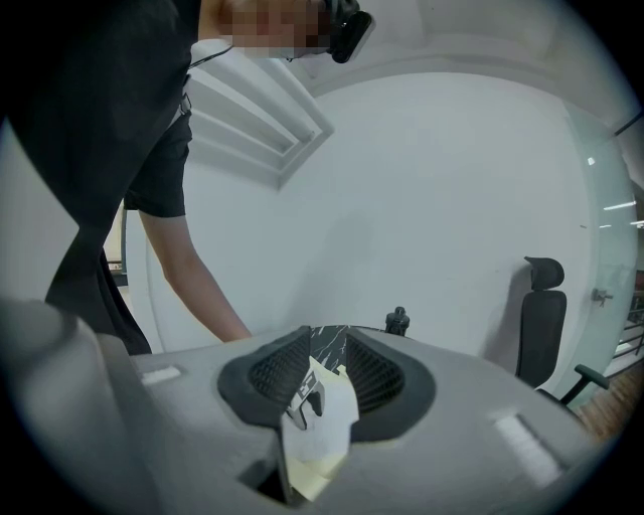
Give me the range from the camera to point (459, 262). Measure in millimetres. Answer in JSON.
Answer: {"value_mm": 673}
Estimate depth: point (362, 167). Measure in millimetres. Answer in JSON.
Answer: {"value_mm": 936}
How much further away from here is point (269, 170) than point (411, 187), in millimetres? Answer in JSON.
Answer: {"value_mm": 428}
